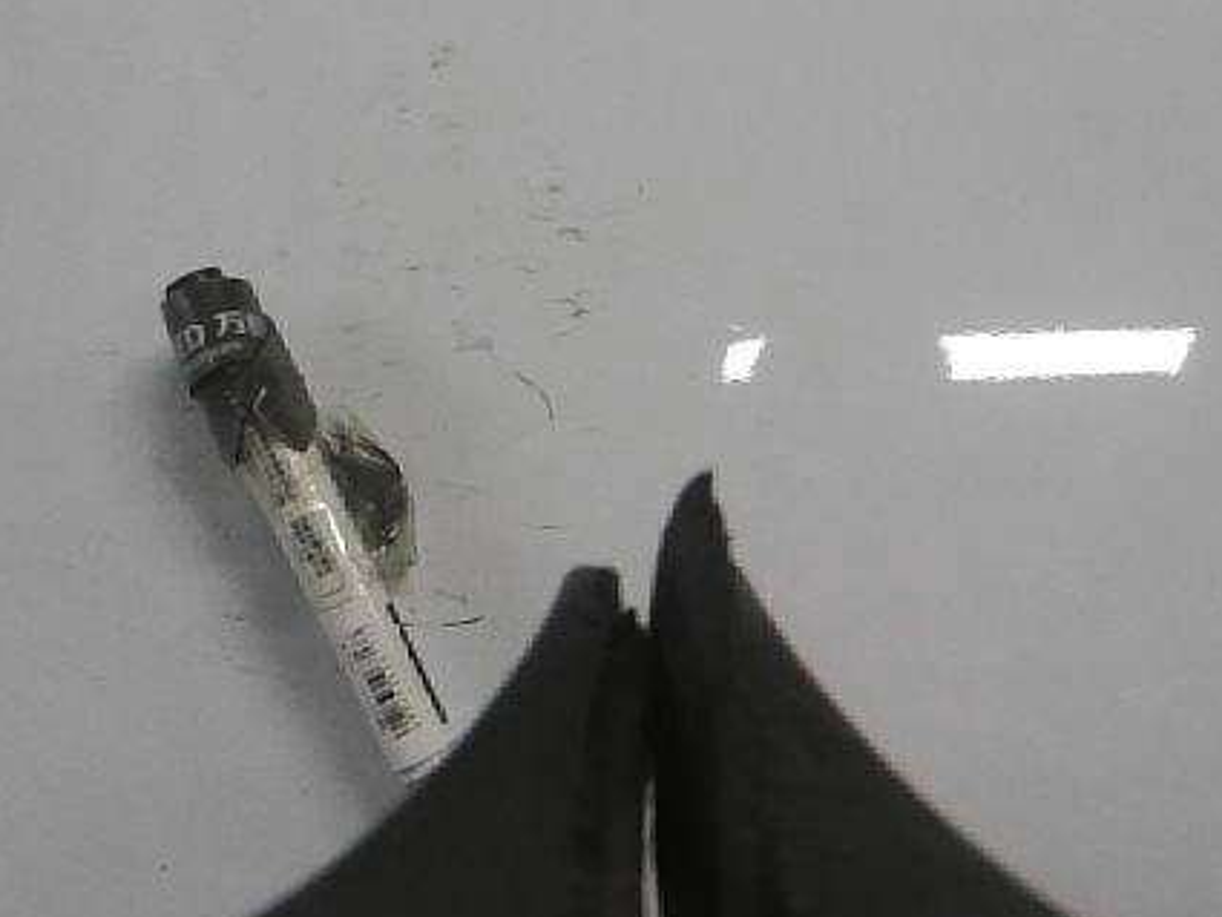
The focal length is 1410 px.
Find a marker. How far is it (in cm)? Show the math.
Pixel: (245, 380)
Edges: (277, 539), (351, 501)
Span in the image = √((351 − 277)² + (539 − 501)²) = 83 px
Actual span ≈ 1.7 cm
Distance = focal length × actual span ÷ span in the image = 1410 × 1.7 ÷ 83 = 28.9 cm
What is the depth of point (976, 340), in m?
0.32
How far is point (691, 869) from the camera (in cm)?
9.1
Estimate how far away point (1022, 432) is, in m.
0.32
